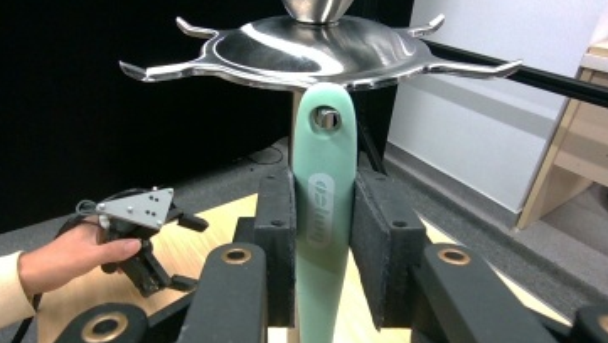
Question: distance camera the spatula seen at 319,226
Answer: 11 cm

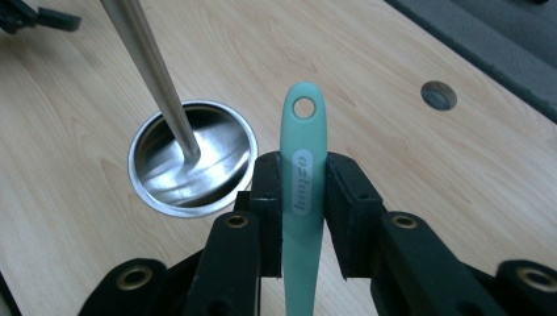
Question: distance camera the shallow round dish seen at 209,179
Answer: 32 cm

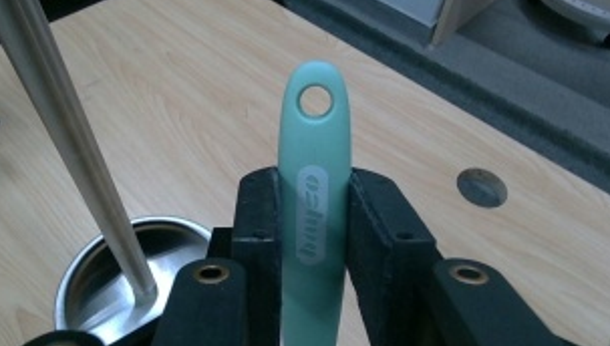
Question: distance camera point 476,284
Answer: 7 cm

